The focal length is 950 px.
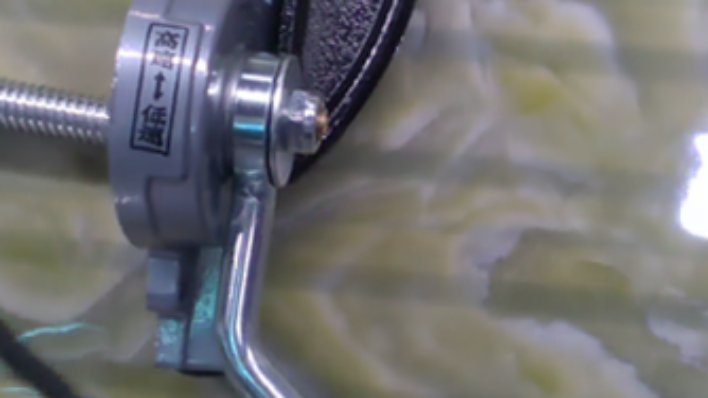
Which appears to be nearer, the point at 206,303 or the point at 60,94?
the point at 206,303

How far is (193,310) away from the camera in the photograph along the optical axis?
0.897 ft

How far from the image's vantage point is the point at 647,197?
309mm

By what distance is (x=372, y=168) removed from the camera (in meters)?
0.31

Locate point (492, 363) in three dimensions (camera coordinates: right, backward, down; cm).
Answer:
(4.5, -31.3, 5.4)

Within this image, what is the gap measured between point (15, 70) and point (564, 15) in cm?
18.0

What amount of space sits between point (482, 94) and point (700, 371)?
0.374ft

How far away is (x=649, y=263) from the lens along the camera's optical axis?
31.0cm

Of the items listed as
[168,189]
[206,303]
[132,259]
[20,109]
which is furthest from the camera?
[132,259]

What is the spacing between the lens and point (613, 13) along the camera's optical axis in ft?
1.01

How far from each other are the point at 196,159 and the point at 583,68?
142mm

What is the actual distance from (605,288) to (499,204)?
0.04m

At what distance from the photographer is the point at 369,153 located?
0.31 meters

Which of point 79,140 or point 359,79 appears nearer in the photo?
point 359,79

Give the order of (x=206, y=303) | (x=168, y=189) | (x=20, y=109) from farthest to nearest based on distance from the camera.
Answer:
(x=20, y=109), (x=206, y=303), (x=168, y=189)

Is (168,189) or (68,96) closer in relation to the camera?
(168,189)

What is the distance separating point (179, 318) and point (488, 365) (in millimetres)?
104

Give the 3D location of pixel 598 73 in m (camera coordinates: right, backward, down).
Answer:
(0.079, -0.308, -0.040)

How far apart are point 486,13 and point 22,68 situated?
6.02 inches

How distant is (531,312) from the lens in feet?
1.02

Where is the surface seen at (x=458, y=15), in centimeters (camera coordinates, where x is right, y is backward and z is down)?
(3.4, -30.9, -5.9)

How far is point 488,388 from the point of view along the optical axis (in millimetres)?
314

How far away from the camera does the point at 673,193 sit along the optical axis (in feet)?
1.01
